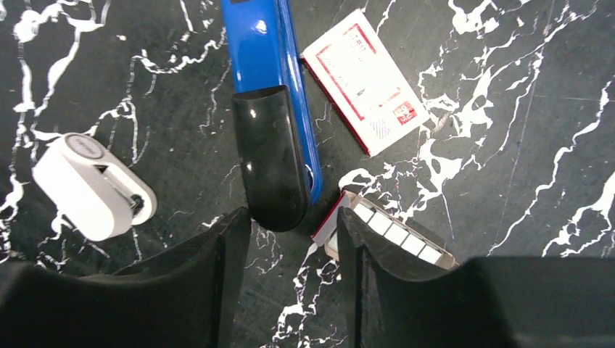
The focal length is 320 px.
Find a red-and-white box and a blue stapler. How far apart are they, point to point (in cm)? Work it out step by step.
Red-and-white box: pixel (349, 61), depth ≈ 16.4 cm
Blue stapler: pixel (276, 143), depth ≈ 13.3 cm
Difference in the image plane ≈ 5.8 cm
Depth difference = 16.4 − 13.3 = 3.1 cm
Distance = √(difference in the image plane² + depth difference²) = √(5.8² + 3.1²) = 6.6 cm
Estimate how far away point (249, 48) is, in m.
0.137
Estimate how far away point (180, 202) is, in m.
0.204
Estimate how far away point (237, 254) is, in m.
0.123
